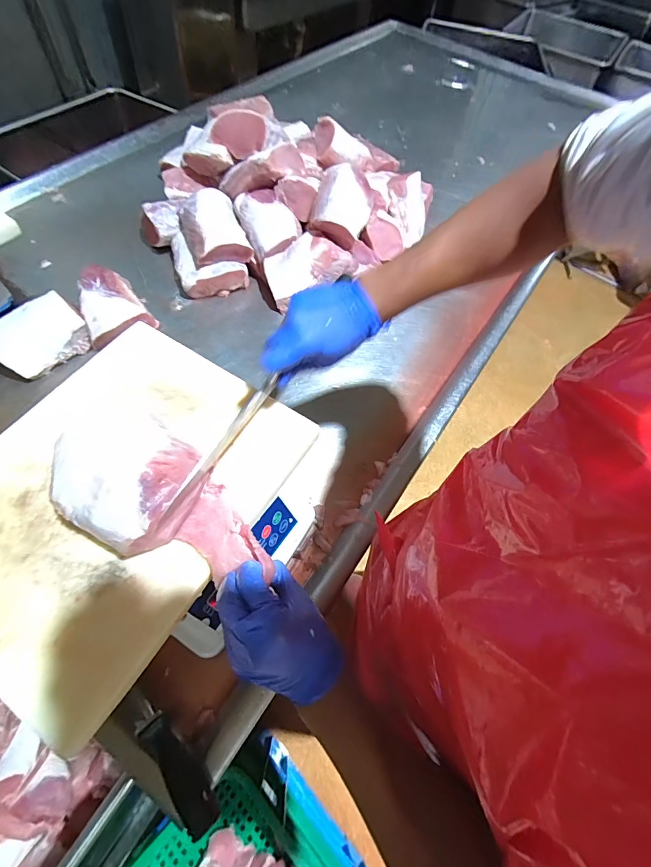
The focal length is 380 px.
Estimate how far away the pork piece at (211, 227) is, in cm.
79.6
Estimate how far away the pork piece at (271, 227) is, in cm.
81.8
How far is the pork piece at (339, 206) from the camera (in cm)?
81.3
